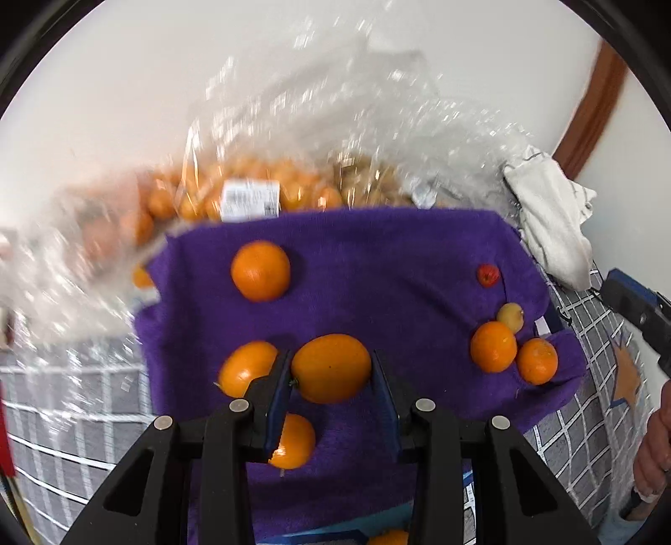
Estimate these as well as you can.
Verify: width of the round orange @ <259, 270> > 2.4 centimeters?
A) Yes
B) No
A) Yes
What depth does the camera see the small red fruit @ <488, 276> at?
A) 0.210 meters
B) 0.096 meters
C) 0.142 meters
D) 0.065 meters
A) 0.210 meters
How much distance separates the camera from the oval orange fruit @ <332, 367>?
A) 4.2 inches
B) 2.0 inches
A) 4.2 inches
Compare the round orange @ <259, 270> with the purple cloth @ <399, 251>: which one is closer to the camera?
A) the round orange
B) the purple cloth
A) the round orange
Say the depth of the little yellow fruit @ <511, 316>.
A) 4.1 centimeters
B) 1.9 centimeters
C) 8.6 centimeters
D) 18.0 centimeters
D) 18.0 centimeters
